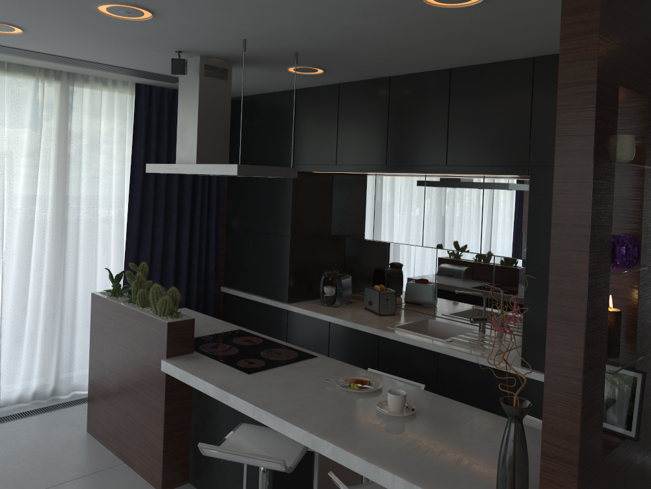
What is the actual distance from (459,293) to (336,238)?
49.5 inches

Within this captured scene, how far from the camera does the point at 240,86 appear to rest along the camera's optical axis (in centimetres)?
464

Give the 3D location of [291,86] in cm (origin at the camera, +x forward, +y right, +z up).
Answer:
(455, -28, 128)

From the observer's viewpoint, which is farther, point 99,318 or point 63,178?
point 63,178

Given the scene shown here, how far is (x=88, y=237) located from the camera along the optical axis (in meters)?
4.63

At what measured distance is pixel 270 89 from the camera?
4.72m

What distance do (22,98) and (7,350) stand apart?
1.88 metres

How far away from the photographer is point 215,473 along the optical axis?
3.26 m

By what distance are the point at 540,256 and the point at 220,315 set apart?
3.25 meters

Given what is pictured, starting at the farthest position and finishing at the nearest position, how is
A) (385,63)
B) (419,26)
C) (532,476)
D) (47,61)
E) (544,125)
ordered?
(47,61)
(385,63)
(544,125)
(419,26)
(532,476)

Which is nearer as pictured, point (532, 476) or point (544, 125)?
point (532, 476)

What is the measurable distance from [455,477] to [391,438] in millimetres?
352

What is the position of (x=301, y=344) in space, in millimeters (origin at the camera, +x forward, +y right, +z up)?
(4737, -198, -805)

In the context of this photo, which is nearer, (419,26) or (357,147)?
(419,26)

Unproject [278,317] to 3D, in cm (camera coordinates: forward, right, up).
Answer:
(493, -40, -61)

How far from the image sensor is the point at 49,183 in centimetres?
438

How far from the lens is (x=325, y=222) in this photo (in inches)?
199

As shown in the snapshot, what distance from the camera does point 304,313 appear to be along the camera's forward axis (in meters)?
4.65

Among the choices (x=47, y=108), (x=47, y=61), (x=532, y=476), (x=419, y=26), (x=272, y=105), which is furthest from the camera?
(x=272, y=105)

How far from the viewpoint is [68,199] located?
4.50 metres

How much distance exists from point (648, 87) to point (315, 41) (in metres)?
1.75

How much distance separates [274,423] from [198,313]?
6.43ft

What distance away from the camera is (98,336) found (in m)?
3.90
